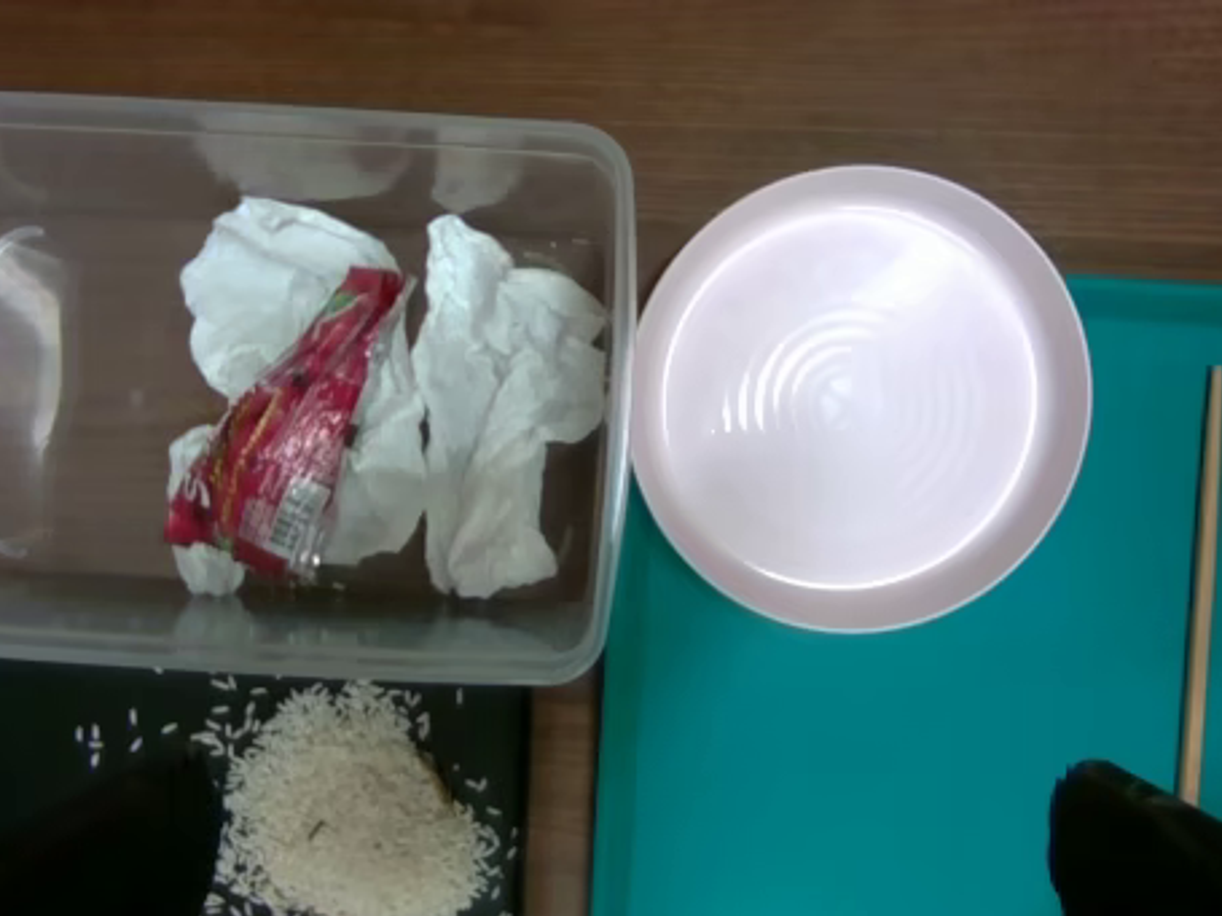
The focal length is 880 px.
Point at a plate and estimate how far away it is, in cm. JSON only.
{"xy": [860, 390], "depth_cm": 37.2}
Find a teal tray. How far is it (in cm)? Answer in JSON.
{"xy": [831, 766], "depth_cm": 38.0}
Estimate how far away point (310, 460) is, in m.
0.34
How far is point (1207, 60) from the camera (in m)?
0.38
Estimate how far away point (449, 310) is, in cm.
35.4
